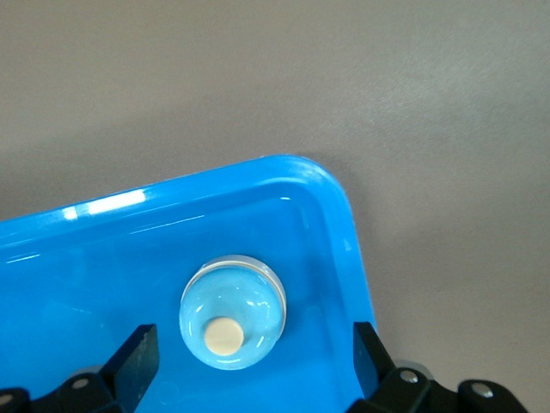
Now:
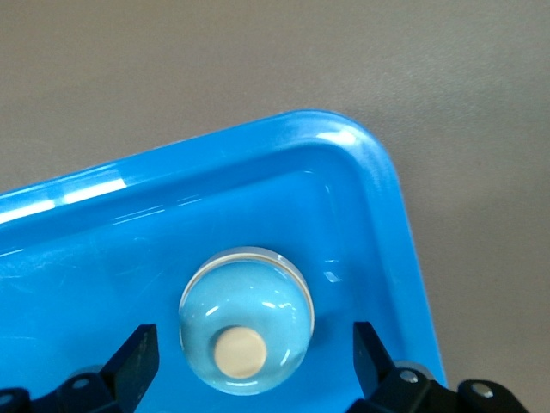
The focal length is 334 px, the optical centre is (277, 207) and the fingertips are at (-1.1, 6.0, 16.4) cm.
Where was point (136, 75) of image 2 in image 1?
[153, 116]
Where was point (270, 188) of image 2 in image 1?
[257, 208]
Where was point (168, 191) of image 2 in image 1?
[176, 210]
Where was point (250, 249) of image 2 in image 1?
[238, 258]
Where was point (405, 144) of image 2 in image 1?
[367, 177]
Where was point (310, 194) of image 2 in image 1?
[289, 215]
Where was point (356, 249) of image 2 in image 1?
[319, 260]
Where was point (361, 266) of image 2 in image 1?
[322, 273]
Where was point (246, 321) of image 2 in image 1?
[230, 314]
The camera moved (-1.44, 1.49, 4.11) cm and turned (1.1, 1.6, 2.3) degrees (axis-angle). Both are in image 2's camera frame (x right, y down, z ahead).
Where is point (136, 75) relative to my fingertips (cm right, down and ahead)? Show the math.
Match in image 1: (153, 116)
Lens distortion: small
Without the rotation = (153, 116) rotated by (-1.1, -1.6, -2.3) degrees = (139, 127)
Shift in y = 127 - 75 = 52 px
Pixels from centre = 127 - 207 = -80 px
Depth = (focal length * move down - pixels from centre * move ahead) / shift = (334 * 1.49 - (-80) * 4.11) / 52 = (497.66 - (-328.8)) / 52 = 826.46 / 52 = 15.9 cm
Right of the camera = (x - centre x) * depth / focal length = (136 - 277) * 15.9 / 334 = -6.7 cm
Down from the camera = (y - centre y) * depth / focal length = (75 - 207) * 15.9 / 334 = -6.3 cm
Offset = (right, down, depth) - fingertips = (-6.7, -6.3, 15.9) - (-1.1, 6.0, 16.4) = (-5.6, -12.3, -0.5) cm
Between the fingers? no
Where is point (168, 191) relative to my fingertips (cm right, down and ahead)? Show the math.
Match in image 1: (176, 210)
Lens distortion: small
Without the rotation = (176, 210) rotated by (-1.1, -1.6, -2.3) degrees = (166, 221)
Shift in y = 221 - 191 = 30 px
Pixels from centre = 221 - 207 = 14 px
Depth = (focal length * move down - pixels from centre * move ahead) / shift = (334 * 1.49 - 14 * 4.11) / 30 = (497.66 - 57.54) / 30 = 440.12 / 30 = 14.7 cm
Right of the camera = (x - centre x) * depth / focal length = (168 - 277) * 14.7 / 334 = -4.8 cm
Down from the camera = (y - centre y) * depth / focal length = (191 - 207) * 14.7 / 334 = -0.7 cm
Offset = (right, down, depth) - fingertips = (-4.8, -0.7, 14.7) - (-1.1, 6.0, 16.4) = (-3.7, -6.7, -1.7) cm
Between the fingers? no
